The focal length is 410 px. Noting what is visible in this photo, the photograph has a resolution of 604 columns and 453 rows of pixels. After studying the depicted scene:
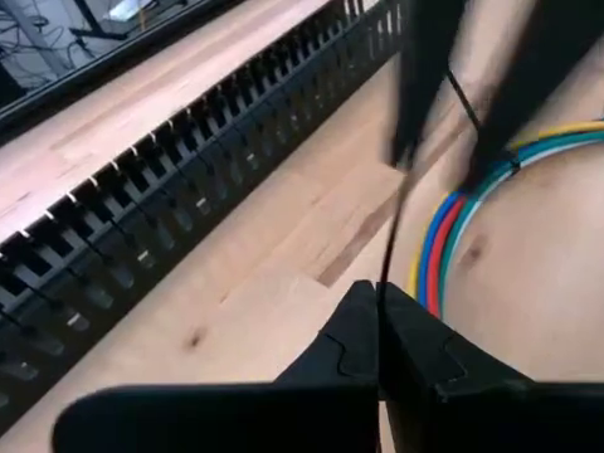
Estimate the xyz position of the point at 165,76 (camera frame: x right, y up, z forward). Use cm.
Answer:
(-13.8, 15.3, 43.0)

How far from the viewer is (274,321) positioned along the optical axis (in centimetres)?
20.2

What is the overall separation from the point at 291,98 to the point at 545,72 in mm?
222

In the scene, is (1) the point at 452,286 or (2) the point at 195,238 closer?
(1) the point at 452,286

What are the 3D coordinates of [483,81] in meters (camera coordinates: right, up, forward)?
(0.135, 0.108, 0.290)

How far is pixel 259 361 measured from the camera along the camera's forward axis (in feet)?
0.624

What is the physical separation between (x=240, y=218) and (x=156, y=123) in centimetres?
16.2

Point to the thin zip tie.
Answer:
[388, 261]

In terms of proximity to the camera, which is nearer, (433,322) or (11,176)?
(433,322)

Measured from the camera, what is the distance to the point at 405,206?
0.231m

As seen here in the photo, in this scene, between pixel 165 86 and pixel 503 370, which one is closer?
pixel 503 370

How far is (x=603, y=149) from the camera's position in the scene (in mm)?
221

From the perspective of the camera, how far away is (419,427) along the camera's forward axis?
0.065 meters

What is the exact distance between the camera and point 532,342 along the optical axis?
0.532 ft

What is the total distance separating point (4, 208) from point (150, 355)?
8.25 inches

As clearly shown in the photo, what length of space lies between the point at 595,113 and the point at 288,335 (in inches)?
9.07

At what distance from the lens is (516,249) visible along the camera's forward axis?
0.193 metres

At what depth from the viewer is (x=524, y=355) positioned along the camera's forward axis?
6.30 inches
